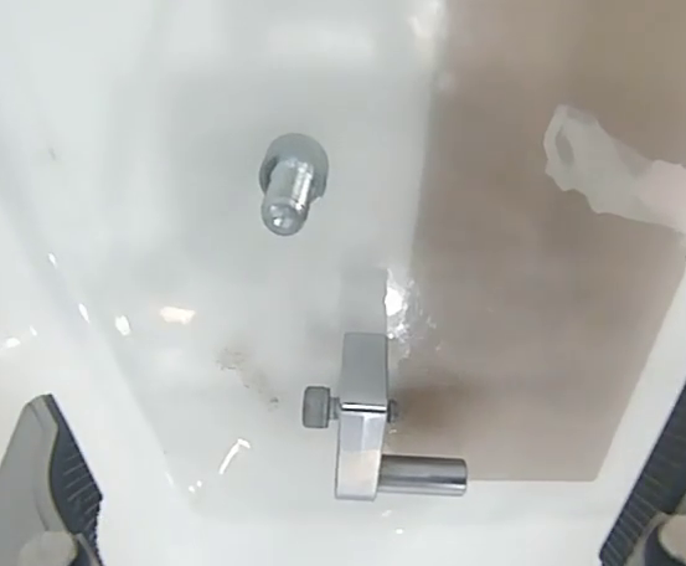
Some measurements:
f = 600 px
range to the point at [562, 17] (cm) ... 10.3
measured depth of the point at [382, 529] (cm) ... 18.9
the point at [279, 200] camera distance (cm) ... 10.1
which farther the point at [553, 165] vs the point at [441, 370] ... point at [441, 370]
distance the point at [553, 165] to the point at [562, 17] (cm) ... 2.6
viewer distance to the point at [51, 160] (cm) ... 11.8
